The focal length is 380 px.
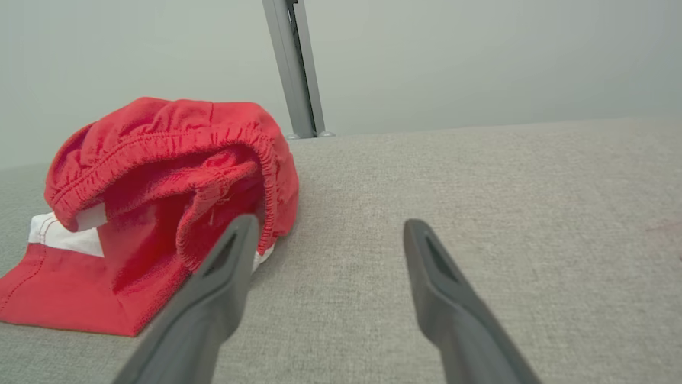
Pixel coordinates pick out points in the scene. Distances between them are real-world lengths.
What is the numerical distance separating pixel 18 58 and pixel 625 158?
977 millimetres

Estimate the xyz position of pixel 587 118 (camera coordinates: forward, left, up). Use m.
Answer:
(0.626, -0.410, 0.122)

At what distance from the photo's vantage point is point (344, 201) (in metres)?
0.288

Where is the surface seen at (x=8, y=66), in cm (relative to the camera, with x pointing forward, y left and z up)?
(71.8, 66.5, 25.1)

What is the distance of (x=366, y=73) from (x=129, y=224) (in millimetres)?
512

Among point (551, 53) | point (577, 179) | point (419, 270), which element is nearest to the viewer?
point (419, 270)

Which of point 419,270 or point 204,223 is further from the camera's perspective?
point 204,223

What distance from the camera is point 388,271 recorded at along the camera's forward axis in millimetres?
221

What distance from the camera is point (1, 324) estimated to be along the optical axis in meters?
0.230

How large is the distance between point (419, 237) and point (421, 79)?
592mm

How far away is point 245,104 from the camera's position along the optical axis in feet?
0.766

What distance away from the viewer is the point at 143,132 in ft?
0.660

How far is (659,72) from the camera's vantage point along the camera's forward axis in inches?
22.46

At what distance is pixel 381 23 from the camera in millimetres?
603

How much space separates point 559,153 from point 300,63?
479 millimetres

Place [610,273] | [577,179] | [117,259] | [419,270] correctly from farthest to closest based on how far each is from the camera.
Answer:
[577,179] > [117,259] > [610,273] > [419,270]

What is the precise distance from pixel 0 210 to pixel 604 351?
0.537 m

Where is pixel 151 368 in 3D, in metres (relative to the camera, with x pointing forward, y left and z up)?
(0.063, 0.033, -0.031)

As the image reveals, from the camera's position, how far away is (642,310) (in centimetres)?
18.0

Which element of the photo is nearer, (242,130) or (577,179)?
(242,130)

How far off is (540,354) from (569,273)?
0.057m

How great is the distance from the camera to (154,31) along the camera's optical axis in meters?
0.650

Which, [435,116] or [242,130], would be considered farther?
[435,116]
